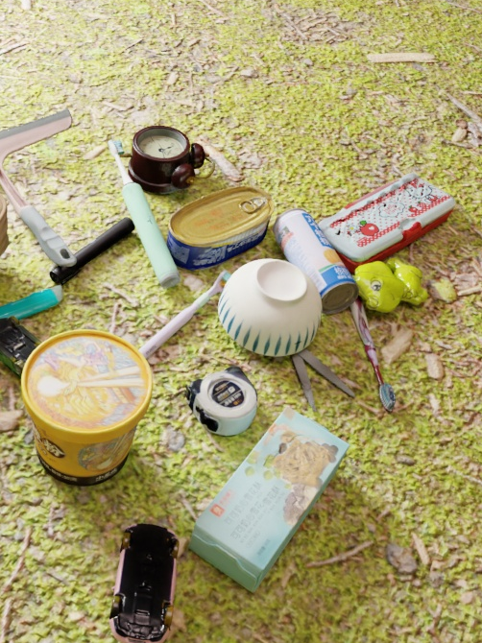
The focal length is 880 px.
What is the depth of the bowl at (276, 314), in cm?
97.7
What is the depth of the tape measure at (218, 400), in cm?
91.4
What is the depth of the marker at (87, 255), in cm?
104.5
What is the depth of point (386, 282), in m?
1.04
